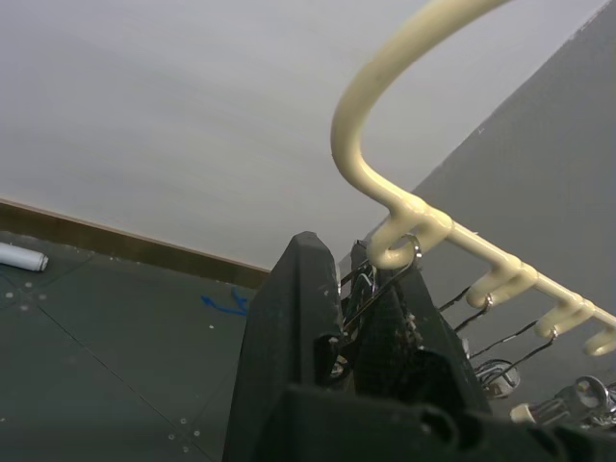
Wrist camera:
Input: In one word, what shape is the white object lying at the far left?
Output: Cylindrical
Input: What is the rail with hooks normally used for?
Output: Hanging things up
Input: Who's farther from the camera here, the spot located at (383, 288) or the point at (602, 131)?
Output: Between the spot located at (383, 288) and the point at (602, 131), the object deeper in the scene is the point at (602, 131).
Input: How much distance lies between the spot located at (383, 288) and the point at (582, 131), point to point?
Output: Measured in 3D, the distance from the spot located at (383, 288) to the point at (582, 131) is 34.8 inches.
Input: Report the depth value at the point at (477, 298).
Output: The point at (477, 298) has a depth from the camera of 4.7 inches.
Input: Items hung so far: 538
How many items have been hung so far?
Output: So far, 538 items have been hung.
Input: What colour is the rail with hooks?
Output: Cream or pale yellow
